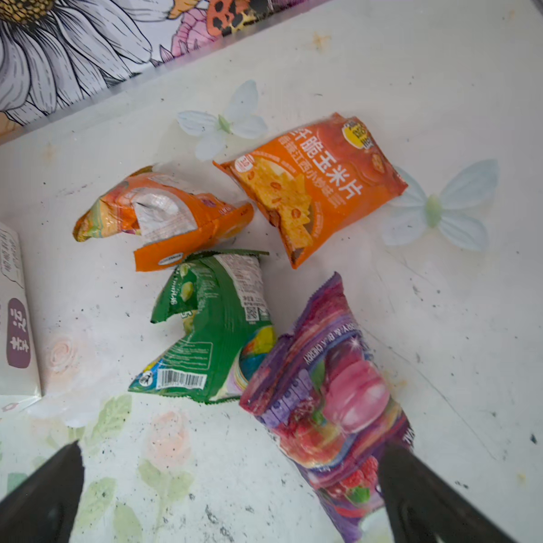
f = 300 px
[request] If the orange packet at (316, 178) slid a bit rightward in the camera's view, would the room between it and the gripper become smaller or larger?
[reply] Larger.
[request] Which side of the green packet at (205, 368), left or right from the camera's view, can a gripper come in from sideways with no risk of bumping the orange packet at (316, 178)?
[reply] Left.
